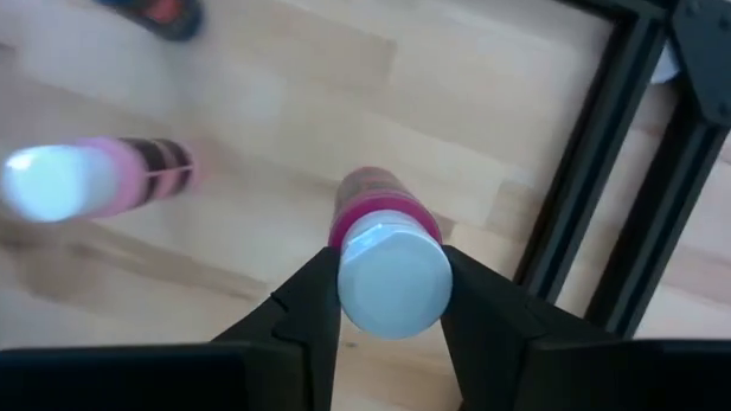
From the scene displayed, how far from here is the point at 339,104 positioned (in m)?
0.227

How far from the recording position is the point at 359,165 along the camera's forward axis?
0.233 metres

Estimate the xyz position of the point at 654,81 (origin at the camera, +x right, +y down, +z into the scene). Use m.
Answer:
(0.162, -0.069, 0.214)

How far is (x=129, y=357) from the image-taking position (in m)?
0.033

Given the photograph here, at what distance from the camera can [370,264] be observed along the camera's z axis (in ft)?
0.290

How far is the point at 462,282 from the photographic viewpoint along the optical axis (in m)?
0.085

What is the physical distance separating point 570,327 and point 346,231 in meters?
0.065

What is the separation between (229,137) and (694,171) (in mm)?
271

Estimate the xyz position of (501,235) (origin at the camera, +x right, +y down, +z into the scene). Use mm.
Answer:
(85, 18, 242)

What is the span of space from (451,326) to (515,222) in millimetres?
166

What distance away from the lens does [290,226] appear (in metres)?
0.238

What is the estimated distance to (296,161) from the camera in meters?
0.232

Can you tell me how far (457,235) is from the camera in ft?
0.792

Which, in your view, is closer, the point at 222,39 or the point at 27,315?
the point at 222,39

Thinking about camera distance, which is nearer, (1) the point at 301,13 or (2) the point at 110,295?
(1) the point at 301,13

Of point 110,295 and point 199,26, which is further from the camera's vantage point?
point 110,295

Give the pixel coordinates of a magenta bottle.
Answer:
(380, 216)

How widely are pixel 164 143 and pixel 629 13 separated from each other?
10.32 inches
